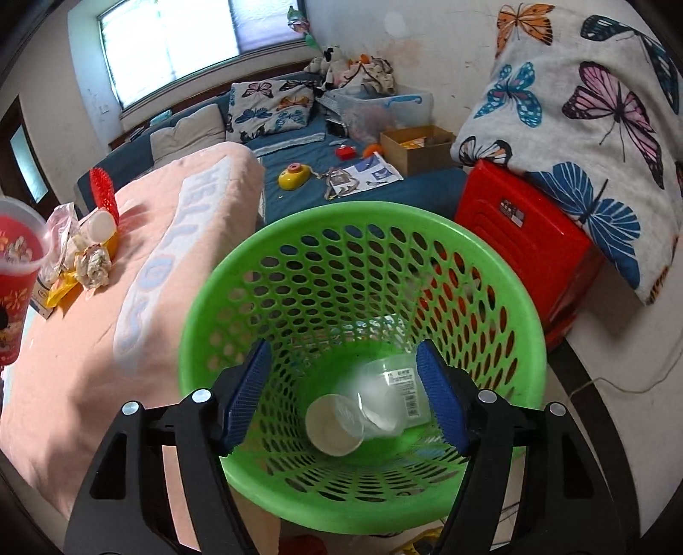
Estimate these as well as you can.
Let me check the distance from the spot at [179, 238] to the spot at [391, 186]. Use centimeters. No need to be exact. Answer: approx. 69 cm
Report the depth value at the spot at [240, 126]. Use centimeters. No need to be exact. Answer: approx. 144 cm
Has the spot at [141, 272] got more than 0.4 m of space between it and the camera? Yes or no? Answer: no
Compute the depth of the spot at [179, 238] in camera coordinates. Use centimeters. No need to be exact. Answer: approx. 27 cm
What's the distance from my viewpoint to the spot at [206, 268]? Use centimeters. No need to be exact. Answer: approx. 23 cm
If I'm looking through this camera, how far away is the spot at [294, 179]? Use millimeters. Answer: approx. 893 mm
